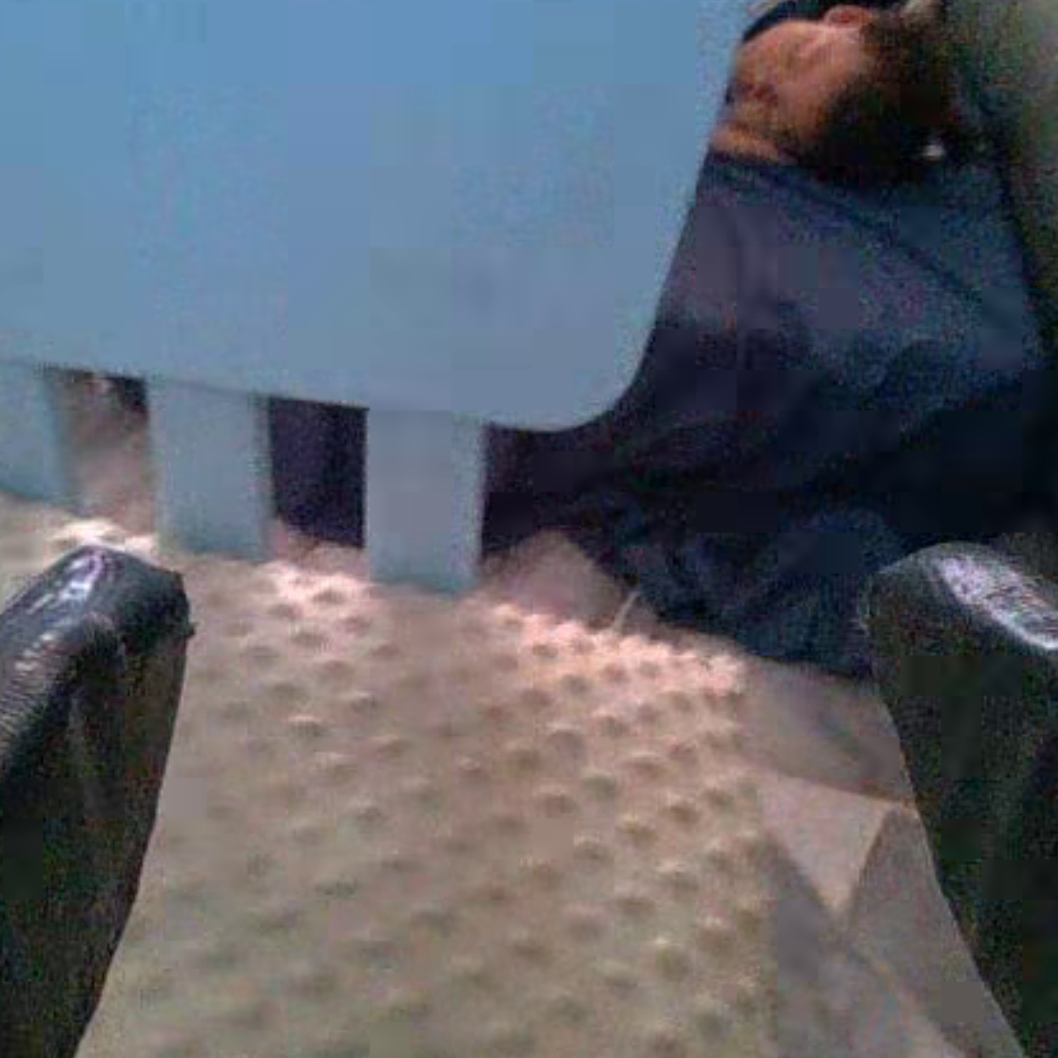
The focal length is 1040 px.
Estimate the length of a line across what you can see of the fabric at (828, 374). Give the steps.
Actual size ≈ 50.2 cm
Edge pixels: (650, 600), (989, 172)
Size in pixels = √((989 - 650)² + (600 - 172)²) = 546 px
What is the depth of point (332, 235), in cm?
33.9
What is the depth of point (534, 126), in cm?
30.7
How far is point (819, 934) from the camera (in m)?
0.701
